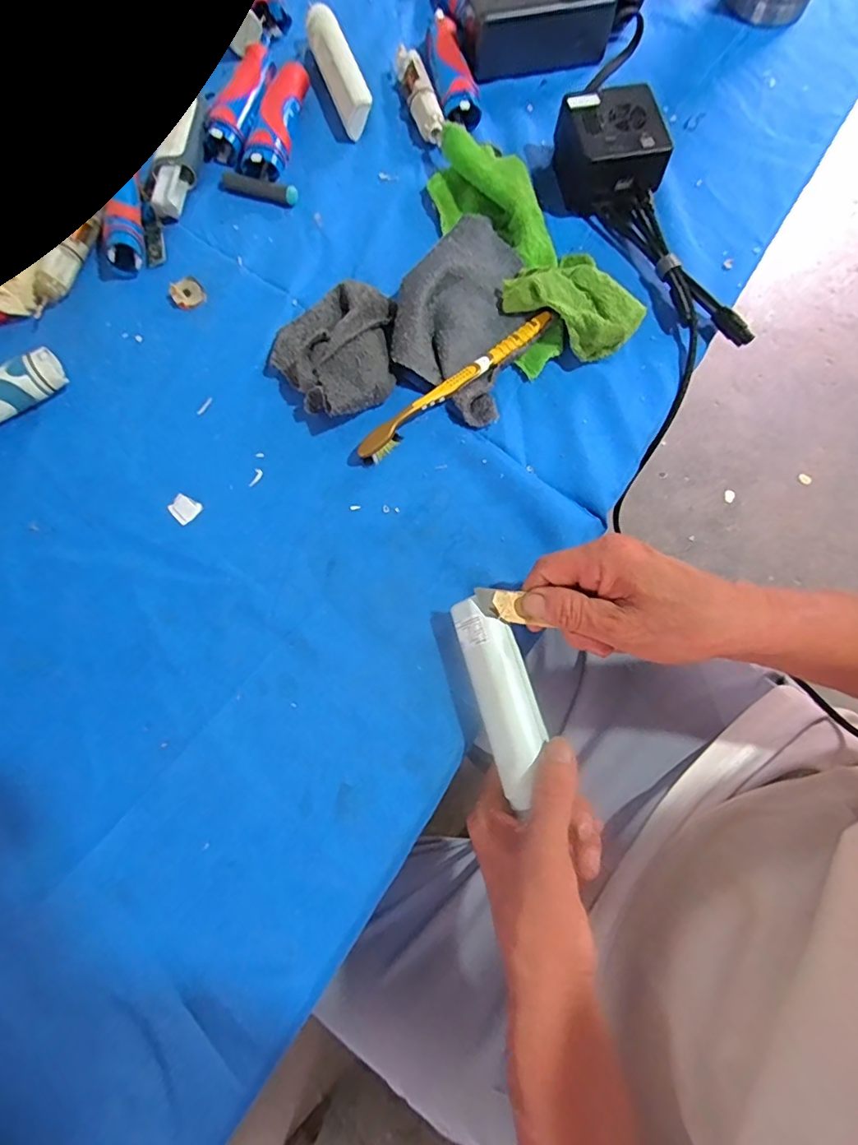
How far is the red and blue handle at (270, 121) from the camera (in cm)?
46.4
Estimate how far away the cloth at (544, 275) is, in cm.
41.7
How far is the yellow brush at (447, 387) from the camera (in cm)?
39.3
